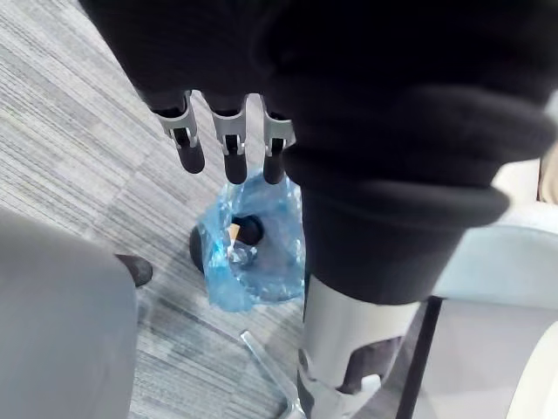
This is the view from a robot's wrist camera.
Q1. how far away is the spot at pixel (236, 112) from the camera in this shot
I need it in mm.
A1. Roughly 118 mm.

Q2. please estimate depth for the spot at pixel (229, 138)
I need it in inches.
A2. Approximately 5.7 in.

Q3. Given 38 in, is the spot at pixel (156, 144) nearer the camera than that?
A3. Yes

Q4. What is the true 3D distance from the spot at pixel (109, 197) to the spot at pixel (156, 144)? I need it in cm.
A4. ~14.9 cm

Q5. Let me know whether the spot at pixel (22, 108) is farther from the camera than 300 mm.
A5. Yes

